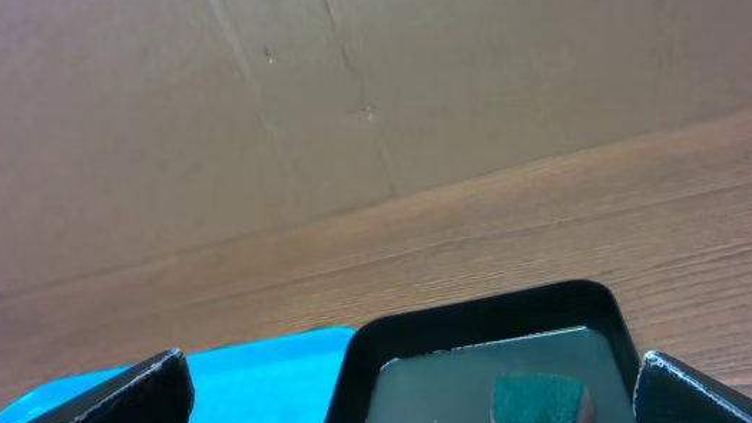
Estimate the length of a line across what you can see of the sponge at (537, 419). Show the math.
True size ~ 5.6 cm
Edge pixels: (492, 419), (592, 419)
Size in the image = 592 - 492 = 100 px
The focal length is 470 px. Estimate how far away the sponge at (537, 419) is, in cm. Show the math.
Depth = focal length * true size / size in the image = 470 * 5.6 / 100 = 26.3 cm
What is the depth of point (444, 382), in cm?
32.9
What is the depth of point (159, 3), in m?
0.59
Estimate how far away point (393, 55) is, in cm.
57.9
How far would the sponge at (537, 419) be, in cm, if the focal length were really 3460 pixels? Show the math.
Depth = focal length * true size / size in the image = 3460 * 5.6 / 100 = 193.8 cm
